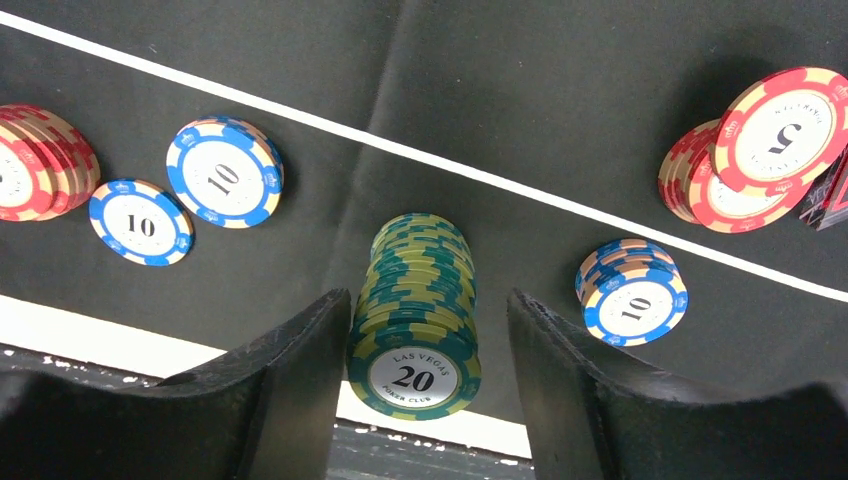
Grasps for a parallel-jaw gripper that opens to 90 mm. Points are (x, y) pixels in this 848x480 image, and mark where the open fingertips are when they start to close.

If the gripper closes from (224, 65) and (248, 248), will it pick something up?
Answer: Yes

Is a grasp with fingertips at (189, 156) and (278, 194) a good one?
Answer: No

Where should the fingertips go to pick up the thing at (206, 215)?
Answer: [[163, 100], [296, 225]]

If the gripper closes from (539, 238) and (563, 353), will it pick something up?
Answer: No

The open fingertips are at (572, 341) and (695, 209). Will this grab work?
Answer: No

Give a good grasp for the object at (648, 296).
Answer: [[557, 315], [699, 247]]

